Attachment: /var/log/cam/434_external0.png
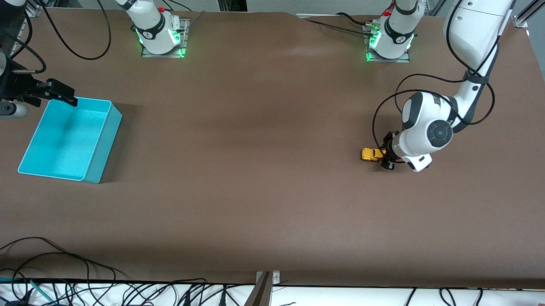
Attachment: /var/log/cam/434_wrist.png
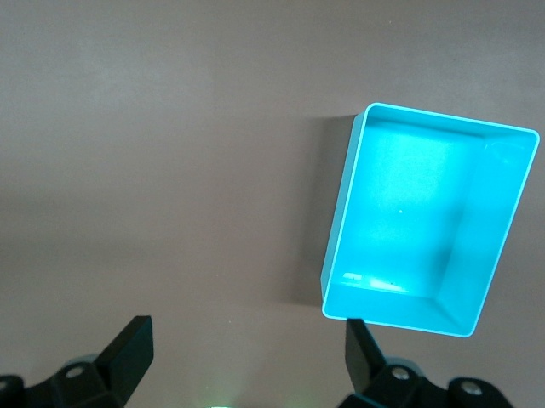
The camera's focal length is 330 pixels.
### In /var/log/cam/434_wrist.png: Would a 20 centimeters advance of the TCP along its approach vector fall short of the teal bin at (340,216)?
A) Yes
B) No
A

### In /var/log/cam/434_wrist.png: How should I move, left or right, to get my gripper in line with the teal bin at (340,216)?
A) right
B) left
A

